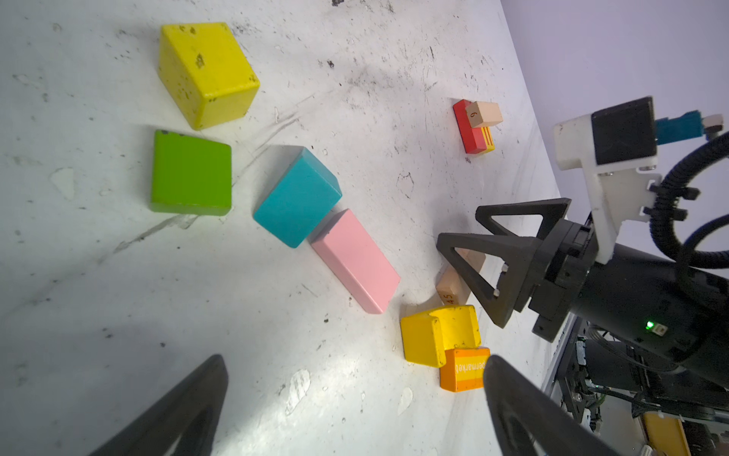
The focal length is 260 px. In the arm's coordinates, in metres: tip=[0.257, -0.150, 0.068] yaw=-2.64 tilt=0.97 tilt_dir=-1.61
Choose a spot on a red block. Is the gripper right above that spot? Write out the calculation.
Red block: at (472, 135)
Where the gripper would land: (291, 355)
Error right in the picture ≈ 0.208 m
Error up in the picture ≈ 0.210 m
Picture right, in the arm's axes = (cos(yaw), sin(yaw)) = (cos(-2.64), sin(-2.64)) = (-0.877, -0.481)
Picture up, in the arm's axes = (-sin(yaw), cos(yaw)) = (0.481, -0.877)
Move = error right * picture right + error up * picture up = 0.208 * (-0.877, -0.481) + 0.210 * (0.481, -0.877) = (-0.081, -0.284) m
Goal = tip + move = (0.257, -0.150) + (-0.081, -0.284) = (0.176, -0.434) m
Length of the move = sqrt((-0.081)^2 + (-0.284)^2) = 0.295 m
Lined up (within 0.02 m)? 0.295 >= 0.02, so no
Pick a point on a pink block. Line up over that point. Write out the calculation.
Pink block: at (345, 246)
Where the gripper would land: (291, 355)
Error right in the picture ≈ 0.024 m
Error up in the picture ≈ 0.055 m
Picture right, in the arm's axes = (cos(yaw), sin(yaw)) = (cos(-2.64), sin(-2.64)) = (-0.877, -0.481)
Picture up, in the arm's axes = (-sin(yaw), cos(yaw)) = (0.481, -0.877)
Move = error right * picture right + error up * picture up = 0.024 * (-0.877, -0.481) + 0.055 * (0.481, -0.877) = (0.005, -0.060) m
Goal = tip + move = (0.257, -0.150) + (0.005, -0.060) = (0.262, -0.210) m
Length of the move = sqrt(0.005^2 + (-0.060)^2) = 0.060 m
Lined up before the move (within 0.02 m)? 0.060 >= 0.02, so no
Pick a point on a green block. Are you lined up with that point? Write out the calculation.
Green block: at (193, 168)
Where the gripper would land: (291, 355)
Error right in the picture ≈ -0.059 m
Error up in the picture ≈ 0.076 m
Picture right, in the arm's axes = (cos(yaw), sin(yaw)) = (cos(-2.64), sin(-2.64)) = (-0.877, -0.481)
Picture up, in the arm's axes = (-sin(yaw), cos(yaw)) = (0.481, -0.877)
Move = error right * picture right + error up * picture up = -0.059 * (-0.877, -0.481) + 0.076 * (0.481, -0.877) = (0.088, -0.038) m
Goal = tip + move = (0.257, -0.150) + (0.088, -0.038) = (0.345, -0.188) m
Length of the move = sqrt(0.088^2 + (-0.038)^2) = 0.096 m
Lined up (within 0.02 m)? 0.096 >= 0.02, so no
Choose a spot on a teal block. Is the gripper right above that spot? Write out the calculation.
Teal block: at (305, 195)
Where the gripper would land: (291, 355)
Error right in the picture ≈ -0.007 m, after correcting for the viewing angle (in raw pixels, the point is right of the landing spot)
Error up in the picture ≈ 0.076 m
Picture right, in the arm's axes = (cos(yaw), sin(yaw)) = (cos(-2.64), sin(-2.64)) = (-0.877, -0.481)
Picture up, in the arm's axes = (-sin(yaw), cos(yaw)) = (0.481, -0.877)
Move = error right * picture right + error up * picture up = -0.007 * (-0.877, -0.481) + 0.076 * (0.481, -0.877) = (0.043, -0.063) m
Goal = tip + move = (0.257, -0.150) + (0.043, -0.063) = (0.300, -0.213) m
Length of the move = sqrt(0.043^2 + (-0.063)^2) = 0.076 m
Lined up (within 0.02 m)? 0.076 >= 0.02, so no
